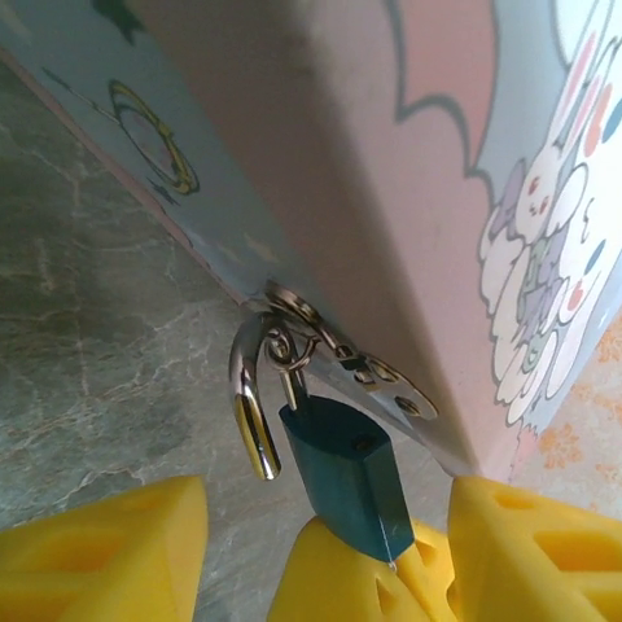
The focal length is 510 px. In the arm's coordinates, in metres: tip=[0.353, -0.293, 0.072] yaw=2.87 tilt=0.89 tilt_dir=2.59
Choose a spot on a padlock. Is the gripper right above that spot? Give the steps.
Padlock: at (346, 473)
Where the gripper would land: (326, 500)
Gap right in the picture ≈ 0.003 m
Gap up in the picture ≈ 0.008 m
Picture right, in the arm's axes = (cos(yaw), sin(yaw)) = (cos(2.87), sin(2.87)) = (-0.963, 0.268)
Picture up, in the arm's axes = (-sin(yaw), cos(yaw)) = (-0.268, -0.963)
Move = gap right × picture right + gap up × picture up = 0.003 × (-0.963, 0.268) + 0.008 × (-0.268, -0.963) = (-0.005, -0.007) m
Goal = tip + move = (0.353, -0.293) + (-0.005, -0.007) = (0.348, -0.300) m
Length of the move = √((-0.005)² + (-0.007)²) = 0.009 m
Lined up (within 0.02 m)? 0.009 < 0.02, so yes
